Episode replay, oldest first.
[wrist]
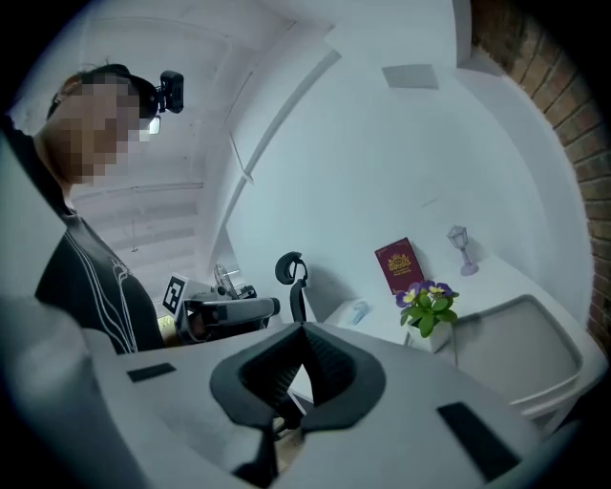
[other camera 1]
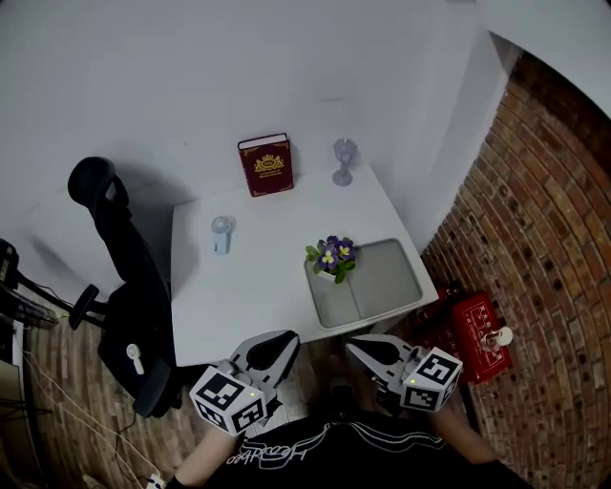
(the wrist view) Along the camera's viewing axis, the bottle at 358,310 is 54.7 cm out.
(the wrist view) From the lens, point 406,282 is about 53.6 cm away.
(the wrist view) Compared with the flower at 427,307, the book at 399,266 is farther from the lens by 36.4 cm.
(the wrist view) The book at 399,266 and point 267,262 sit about 110.3 cm from each other.
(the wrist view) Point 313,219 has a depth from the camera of 88.1 cm.
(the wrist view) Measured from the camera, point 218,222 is 193.8 cm away.
